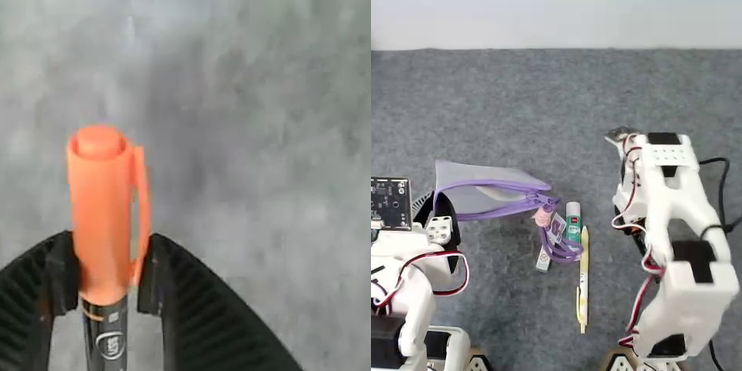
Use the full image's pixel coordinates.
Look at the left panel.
<question>Is point 359,258 more than 360 mm from where the picture was taken?</question>
<answer>nope</answer>
<question>Estimate how far from the lens point 57,86 is. (in mm) Roughly is fine.</question>
<answer>Looks like 122 mm.</answer>
<question>Which one is farther, camera-wise: point 130,329 or point 177,96?</question>
<answer>Point 130,329, it's more distant.</answer>
<question>i need the depth for point 329,23
(in mm) Roughly is fine.</question>
<answer>It's 114 mm away.</answer>
<question>Point 248,157 is how far from the camera, in mm? Roughly is fine.</question>
<answer>Approximately 133 mm.</answer>
<question>Range to point 100,45, in mm? Roughly is fine.</question>
<answer>The depth is 116 mm.</answer>
